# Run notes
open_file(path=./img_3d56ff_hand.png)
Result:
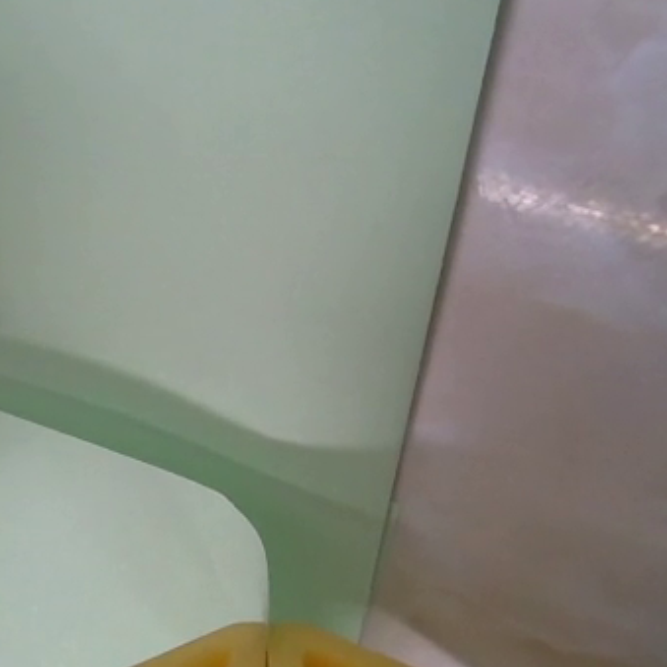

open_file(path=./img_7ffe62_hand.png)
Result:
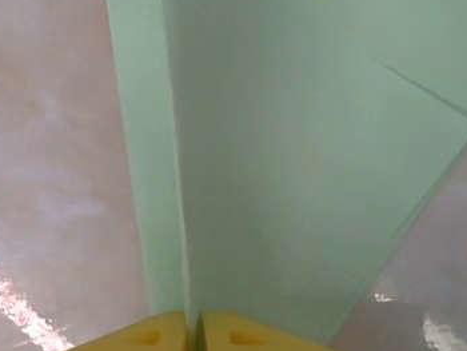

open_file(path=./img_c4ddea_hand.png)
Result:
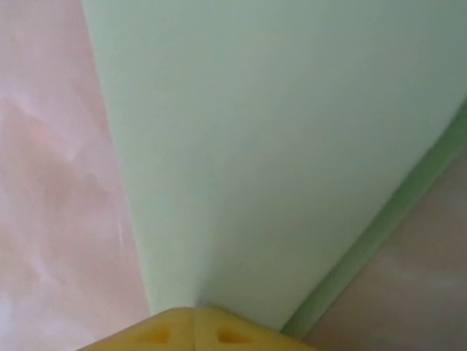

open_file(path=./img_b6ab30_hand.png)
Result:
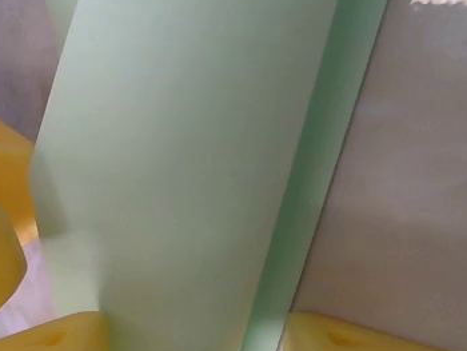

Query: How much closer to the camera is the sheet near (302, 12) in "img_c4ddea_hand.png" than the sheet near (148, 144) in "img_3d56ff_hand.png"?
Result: 3 cm
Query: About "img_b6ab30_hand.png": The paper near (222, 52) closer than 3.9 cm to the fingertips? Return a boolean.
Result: false
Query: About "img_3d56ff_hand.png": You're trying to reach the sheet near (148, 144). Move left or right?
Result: left
